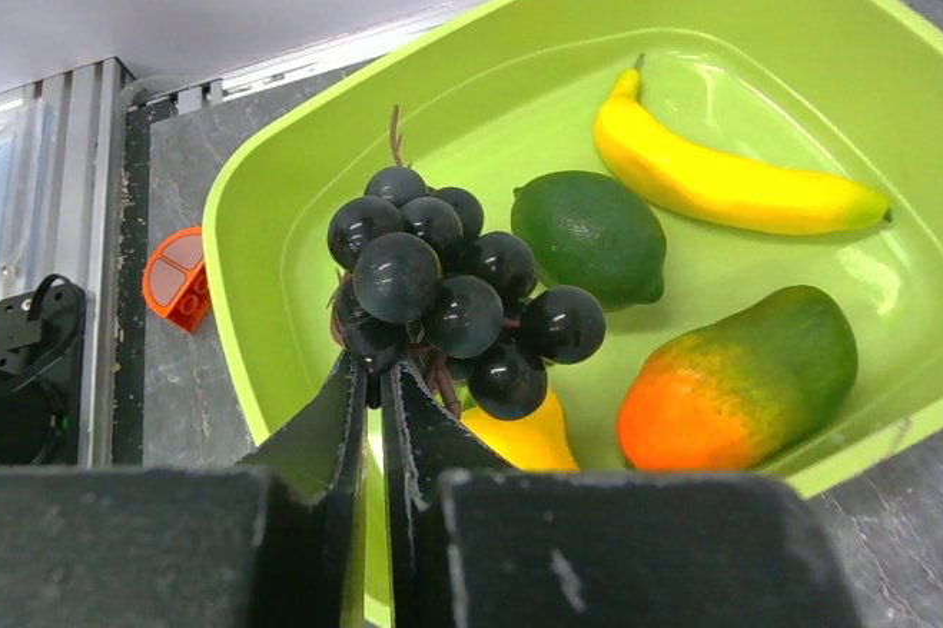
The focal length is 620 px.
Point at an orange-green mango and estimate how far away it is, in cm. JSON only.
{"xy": [737, 378], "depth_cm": 26.1}
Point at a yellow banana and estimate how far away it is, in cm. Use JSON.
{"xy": [724, 179], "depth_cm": 31.9}
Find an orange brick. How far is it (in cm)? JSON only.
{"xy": [176, 278], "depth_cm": 38.3}
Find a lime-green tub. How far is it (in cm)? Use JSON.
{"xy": [265, 228], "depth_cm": 36.9}
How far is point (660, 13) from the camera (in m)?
0.37
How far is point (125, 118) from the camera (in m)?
0.52
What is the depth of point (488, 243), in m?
0.15
